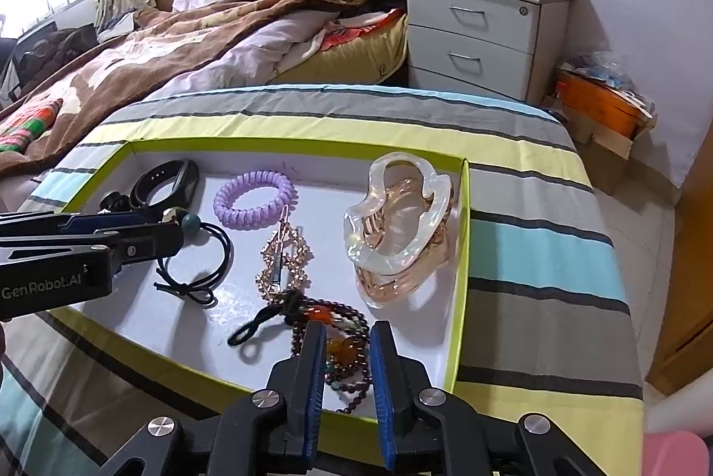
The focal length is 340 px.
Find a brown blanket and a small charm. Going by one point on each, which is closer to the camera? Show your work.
Brown blanket: pixel (114, 75), depth ~ 64.9 cm
Small charm: pixel (287, 238), depth ~ 19.2 cm
Depths: 19.2 < 64.9
Closer to the camera: small charm
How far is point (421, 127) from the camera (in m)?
0.273
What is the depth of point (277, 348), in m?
0.155
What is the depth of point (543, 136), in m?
0.257
